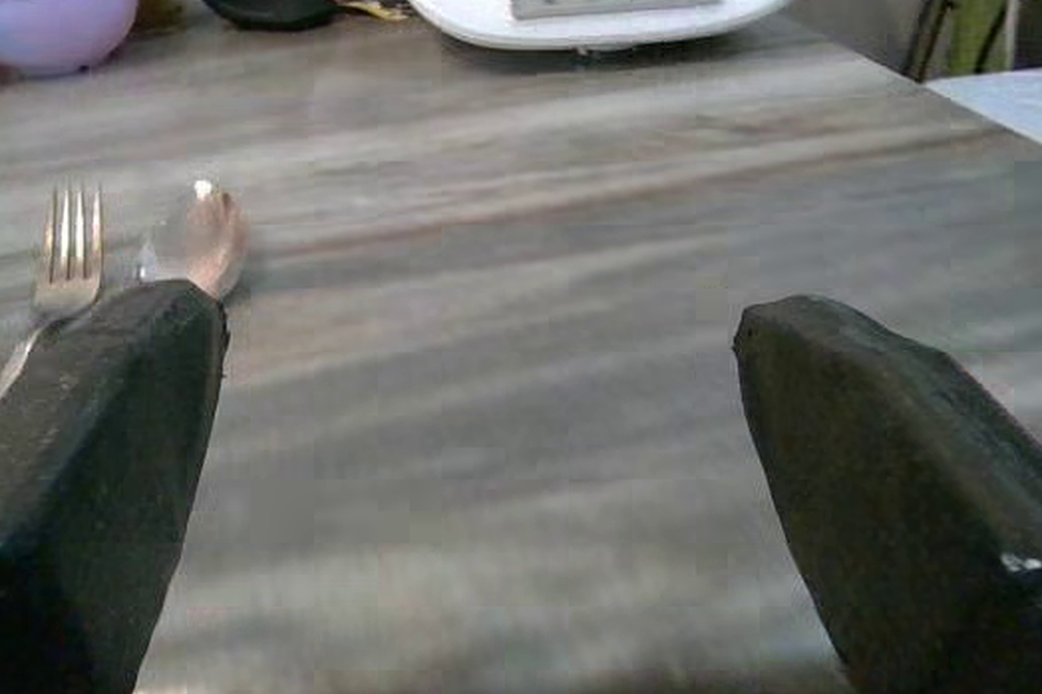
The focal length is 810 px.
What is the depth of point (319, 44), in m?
0.591
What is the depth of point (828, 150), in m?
0.352
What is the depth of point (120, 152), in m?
0.430
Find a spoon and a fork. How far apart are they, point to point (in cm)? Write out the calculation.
Spoon: pixel (195, 245), depth ~ 28.8 cm
Fork: pixel (68, 271), depth ~ 30.1 cm
Gap in the image plane ~ 5.3 cm
Depth gap = 30.1 - 28.8 = 1.3 cm
Distance = sqrt(gap in the image plane**2 + depth gap**2) = sqrt(5.3**2 + 1.3**2) = 5.5 cm
